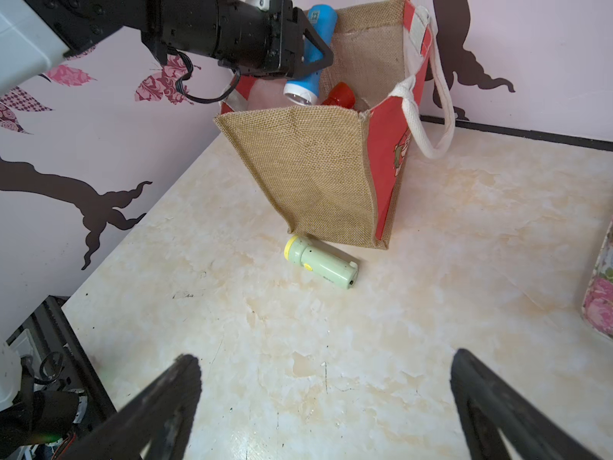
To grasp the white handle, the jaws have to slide right.
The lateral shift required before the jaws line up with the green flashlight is 0.8 cm left.
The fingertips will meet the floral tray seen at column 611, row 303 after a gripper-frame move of 33.5 cm right, 12.8 cm down and 17.0 cm forward.
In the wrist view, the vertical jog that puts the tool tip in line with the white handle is 7.1 cm up.
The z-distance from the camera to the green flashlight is 40.0 cm.
